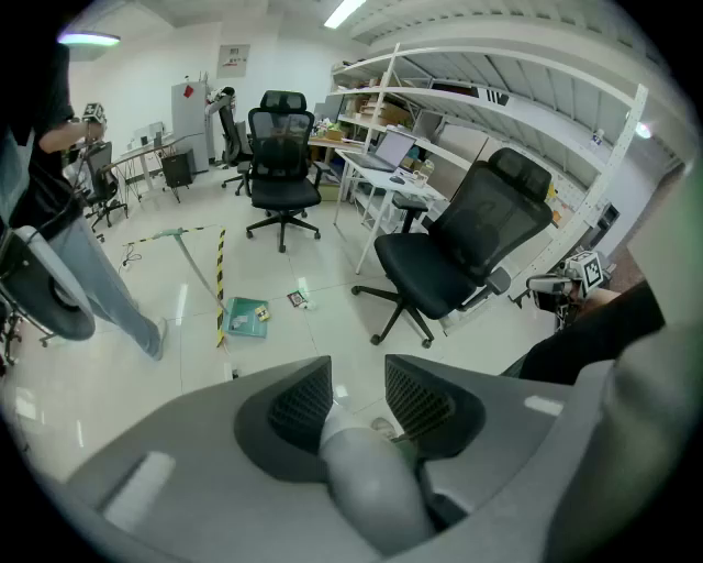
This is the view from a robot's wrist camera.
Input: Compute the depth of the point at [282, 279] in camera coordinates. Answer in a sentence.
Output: In this image, the depth of the point at [282, 279] is roughly 1158 mm.
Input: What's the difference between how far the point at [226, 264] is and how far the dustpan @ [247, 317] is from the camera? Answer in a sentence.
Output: Behind the dustpan @ [247, 317], at a greater camera distance, sits the point at [226, 264], by 187 mm.
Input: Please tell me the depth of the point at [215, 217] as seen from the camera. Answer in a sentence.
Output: Along the camera's viewing axis, the point at [215, 217] is 1386 mm out.
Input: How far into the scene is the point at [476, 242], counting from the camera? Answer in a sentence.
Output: In this image, the depth of the point at [476, 242] is roughly 793 mm.
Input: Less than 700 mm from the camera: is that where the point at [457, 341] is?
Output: No
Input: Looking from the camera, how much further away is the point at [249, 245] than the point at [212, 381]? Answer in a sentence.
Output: Seen from the camera, the point at [249, 245] lies further off than the point at [212, 381] by about 629 mm.
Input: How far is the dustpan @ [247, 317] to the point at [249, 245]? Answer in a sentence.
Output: The actual distance between the dustpan @ [247, 317] and the point at [249, 245] is close to 672 mm.
